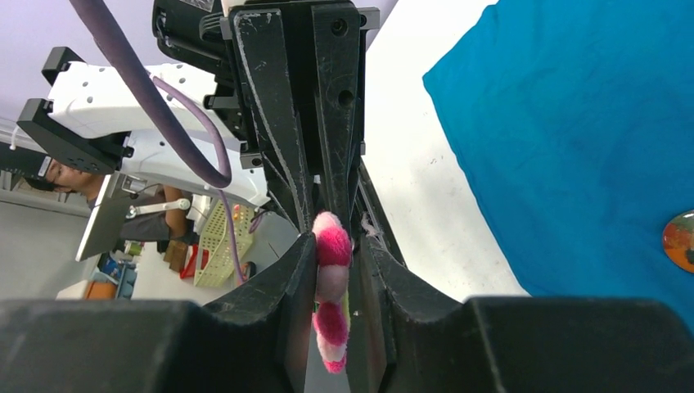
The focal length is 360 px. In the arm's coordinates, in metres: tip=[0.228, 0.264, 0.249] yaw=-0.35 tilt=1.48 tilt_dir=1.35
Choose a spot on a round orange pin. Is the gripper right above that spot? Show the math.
Round orange pin: at (678, 233)
Spot straight below the gripper: (599, 310)
Error right in the picture ≈ 0.064 m
Error up in the picture ≈ 0.038 m
Picture right, in the arm's axes = (cos(yaw), sin(yaw)) = (cos(-0.35), sin(-0.35)) = (0.939, -0.343)
Picture up, in the arm's axes = (-sin(yaw), cos(yaw)) = (0.343, 0.939)
Move = error right × picture right + error up × picture up = 0.064 × (0.939, -0.343) + 0.038 × (0.343, 0.939) = (0.073, 0.014) m
Target = tip + move = (0.228, 0.264) + (0.073, 0.014) = (0.301, 0.278) m
Distance to move = √(0.073² + 0.014²) = 0.074 m
Lined up (within 0.02 m)? 0.074 ≥ 0.02, so no
